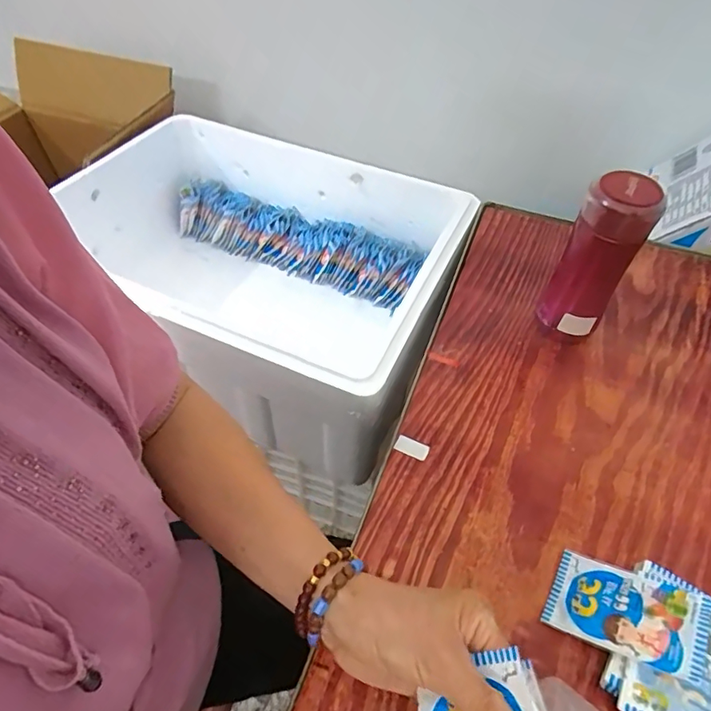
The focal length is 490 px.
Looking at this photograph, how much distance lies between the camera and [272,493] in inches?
13.52

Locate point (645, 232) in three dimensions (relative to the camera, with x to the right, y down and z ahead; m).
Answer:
(0.260, -0.110, 0.444)

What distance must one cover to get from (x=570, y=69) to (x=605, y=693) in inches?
31.02

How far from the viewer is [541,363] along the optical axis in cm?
56.8

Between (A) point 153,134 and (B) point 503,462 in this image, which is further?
(A) point 153,134

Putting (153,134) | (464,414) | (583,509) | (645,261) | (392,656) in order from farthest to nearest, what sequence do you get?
1. (153,134)
2. (645,261)
3. (464,414)
4. (583,509)
5. (392,656)

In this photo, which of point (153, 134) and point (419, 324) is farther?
point (153, 134)

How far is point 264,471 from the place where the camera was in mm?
361

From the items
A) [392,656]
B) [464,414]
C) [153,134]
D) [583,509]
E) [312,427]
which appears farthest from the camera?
[153,134]

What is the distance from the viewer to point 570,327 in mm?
550

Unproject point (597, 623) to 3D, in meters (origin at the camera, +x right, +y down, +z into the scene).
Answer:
(0.184, 0.203, 0.375)

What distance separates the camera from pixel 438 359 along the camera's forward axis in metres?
0.559

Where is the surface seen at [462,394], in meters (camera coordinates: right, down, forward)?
(0.115, 0.042, 0.531)

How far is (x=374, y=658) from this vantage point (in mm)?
277

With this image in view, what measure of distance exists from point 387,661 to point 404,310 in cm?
63.3

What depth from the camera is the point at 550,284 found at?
55.6cm

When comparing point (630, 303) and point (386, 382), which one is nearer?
point (386, 382)

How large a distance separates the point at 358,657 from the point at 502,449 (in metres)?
0.264

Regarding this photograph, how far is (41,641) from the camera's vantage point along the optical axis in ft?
0.709

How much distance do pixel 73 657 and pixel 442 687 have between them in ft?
0.599

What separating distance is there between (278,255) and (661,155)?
2.241 ft

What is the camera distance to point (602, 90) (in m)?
0.724

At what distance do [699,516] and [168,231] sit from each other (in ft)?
3.010
